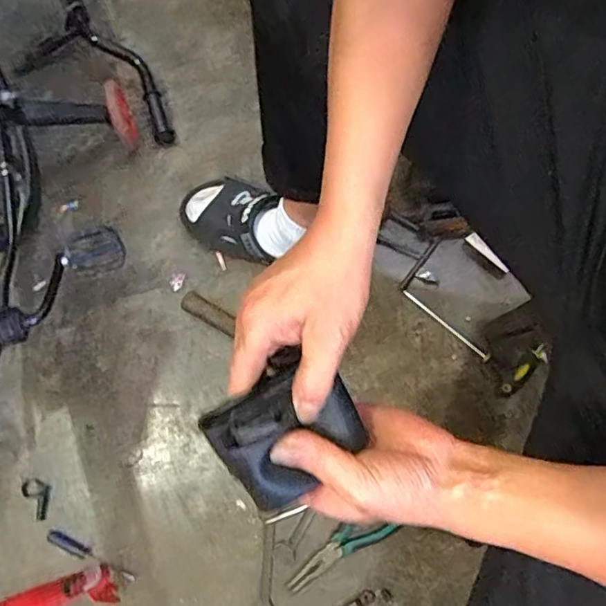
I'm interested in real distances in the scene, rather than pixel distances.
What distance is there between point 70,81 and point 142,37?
150mm

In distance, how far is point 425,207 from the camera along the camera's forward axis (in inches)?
33.03

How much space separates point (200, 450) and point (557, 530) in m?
0.525

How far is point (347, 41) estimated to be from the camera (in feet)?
1.065

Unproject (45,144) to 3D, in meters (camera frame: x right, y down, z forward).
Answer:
(-0.428, -0.263, 0.900)

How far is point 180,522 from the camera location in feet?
2.414

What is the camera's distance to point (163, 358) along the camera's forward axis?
2.658ft

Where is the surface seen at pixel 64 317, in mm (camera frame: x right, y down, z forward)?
(-361, 22, 820)

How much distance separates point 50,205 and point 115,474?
17.19 inches

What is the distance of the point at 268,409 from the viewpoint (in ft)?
1.170

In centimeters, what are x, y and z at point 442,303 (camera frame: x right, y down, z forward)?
(21.0, 0.1, 81.5)

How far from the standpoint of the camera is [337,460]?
0.348 meters

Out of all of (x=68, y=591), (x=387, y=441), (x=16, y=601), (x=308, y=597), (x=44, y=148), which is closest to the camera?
(x=387, y=441)

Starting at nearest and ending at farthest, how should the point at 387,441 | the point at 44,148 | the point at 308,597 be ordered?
the point at 387,441
the point at 308,597
the point at 44,148

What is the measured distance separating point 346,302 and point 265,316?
0.052m

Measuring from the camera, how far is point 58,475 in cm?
75.6

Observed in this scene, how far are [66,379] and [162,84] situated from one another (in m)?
0.521

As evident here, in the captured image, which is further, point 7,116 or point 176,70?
point 176,70

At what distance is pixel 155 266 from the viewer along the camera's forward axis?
0.860m

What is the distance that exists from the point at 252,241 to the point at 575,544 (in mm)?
561

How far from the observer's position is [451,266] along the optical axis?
829 millimetres

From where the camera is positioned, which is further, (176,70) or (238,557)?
(176,70)

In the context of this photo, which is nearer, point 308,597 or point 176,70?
point 308,597
